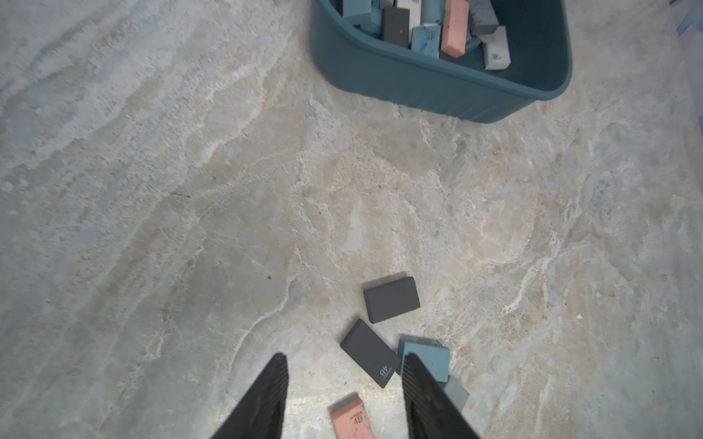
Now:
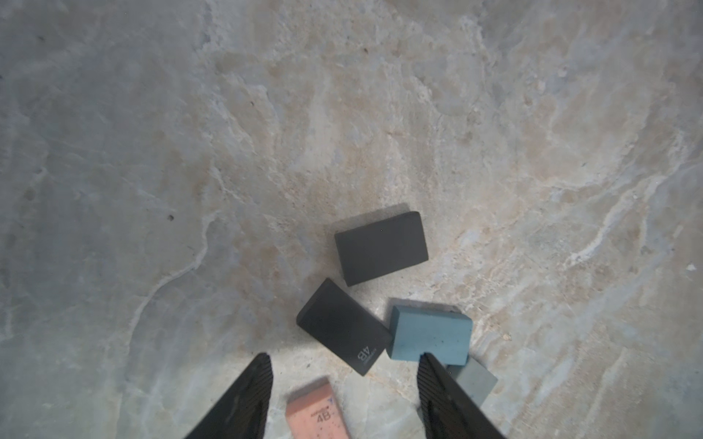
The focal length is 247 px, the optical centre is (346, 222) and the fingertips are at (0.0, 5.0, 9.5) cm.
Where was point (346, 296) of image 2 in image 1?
[371, 331]
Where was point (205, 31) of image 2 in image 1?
[298, 175]
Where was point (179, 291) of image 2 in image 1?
[268, 326]
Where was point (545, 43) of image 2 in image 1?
[473, 184]
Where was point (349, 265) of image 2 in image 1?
[371, 310]
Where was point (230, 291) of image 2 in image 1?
[299, 327]
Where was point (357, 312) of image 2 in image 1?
[377, 343]
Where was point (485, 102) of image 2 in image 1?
[444, 214]
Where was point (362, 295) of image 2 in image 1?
[380, 331]
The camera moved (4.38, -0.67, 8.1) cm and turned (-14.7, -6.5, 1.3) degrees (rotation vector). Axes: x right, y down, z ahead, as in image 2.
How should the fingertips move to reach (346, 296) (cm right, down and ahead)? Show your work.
Match in image 1: (371, 331)
Lens distortion: small
Without the rotation = (371, 331) rotated by (14.7, 6.5, -1.3) degrees = (399, 262)
Disparity in x = 399 - 346 = 53 px
Pixels from centre = 399 - 346 = 53 px
Depth = (focal length · move right - pixels from centre · move ahead) / disparity = (247 · 4.38 - 53 · 8.1) / 53 = (1081.86 - 429.3) / 53 = 652.56 / 53 = 12.3 cm
Right of the camera ≈ 0.0 cm
Down from the camera ≈ 3.4 cm
Offset = (right, down, depth) - fingertips = (0.0, 3.4, 12.3) - (0.0, 5.0, 9.5) = (0.0, -1.6, 2.8) cm
Between the fingers? no
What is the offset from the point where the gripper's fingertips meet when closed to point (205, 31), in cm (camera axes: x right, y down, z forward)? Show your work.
Match in image 1: (298, 175)
Lens distortion: small
Without the rotation = (298, 175) rotated by (14.7, 6.5, -1.3) degrees = (322, 107)
Disparity in x = 322 - 205 = 117 px
Pixels from centre = 322 - 346 = -24 px
Depth = (focal length · move right - pixels from centre · move ahead) / disparity = (247 · 4.38 - (-24) · 8.1) / 117 = (1081.86 - (-194.4)) / 117 = 1276.26 / 117 = 10.9 cm
Right of the camera ≈ -6.2 cm
Down from the camera ≈ -8.0 cm
Offset = (right, down, depth) - fingertips = (-6.2, -8.0, 10.9) - (0.0, 5.0, 9.5) = (-6.2, -13.0, 1.4) cm
Between the fingers? no
